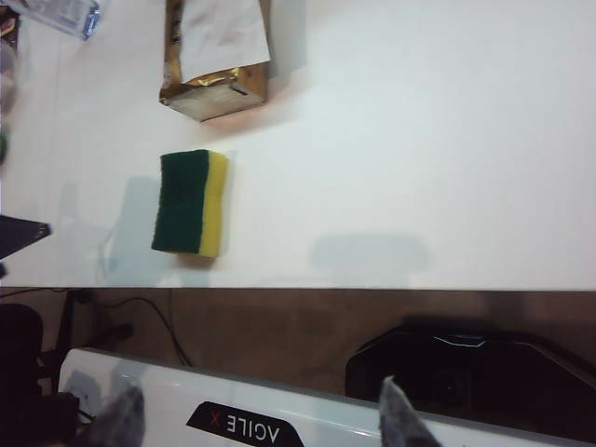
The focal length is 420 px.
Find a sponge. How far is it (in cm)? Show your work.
Location: (193, 176)
Opposite edges: (185, 252), (195, 151)
Size in the image = √((195 - 185)² + (252 - 151)²) = 101 px
True size ≈ 10.0 cm
Depth = focal length × true size / size in the image = 420 × 10.0 / 101 = 41.6 cm
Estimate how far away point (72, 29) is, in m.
0.621
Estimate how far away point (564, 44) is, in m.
0.262
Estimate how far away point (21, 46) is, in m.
0.807
